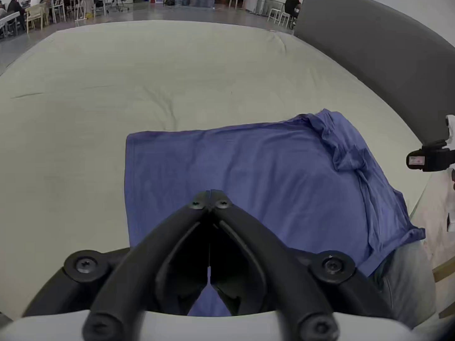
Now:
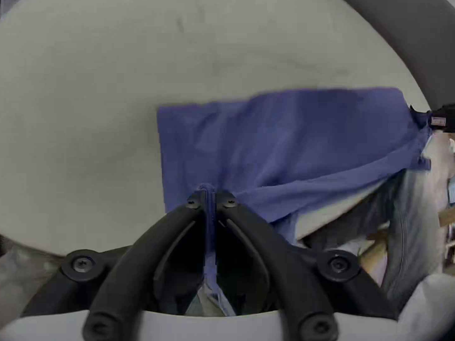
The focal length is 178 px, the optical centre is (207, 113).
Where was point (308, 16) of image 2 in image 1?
[291, 98]
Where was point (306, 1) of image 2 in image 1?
[289, 75]
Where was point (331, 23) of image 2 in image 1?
[315, 97]
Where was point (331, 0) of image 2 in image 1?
[315, 62]
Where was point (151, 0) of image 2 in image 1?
[126, 104]
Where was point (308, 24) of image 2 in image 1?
[291, 112]
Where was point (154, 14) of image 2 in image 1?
[126, 128]
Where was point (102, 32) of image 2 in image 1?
[76, 149]
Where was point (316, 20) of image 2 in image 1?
[300, 101]
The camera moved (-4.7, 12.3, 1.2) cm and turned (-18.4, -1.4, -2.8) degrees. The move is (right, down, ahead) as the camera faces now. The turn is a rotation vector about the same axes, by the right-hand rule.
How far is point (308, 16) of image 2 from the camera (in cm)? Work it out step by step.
Same point in image 1: (291, 98)
Lens distortion: too large to triangulate
Depth by eye ≈ 46.9 cm
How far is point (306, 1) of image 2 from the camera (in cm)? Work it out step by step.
Same point in image 1: (289, 75)
Lens distortion: too large to triangulate
Depth by eye ≈ 57.0 cm
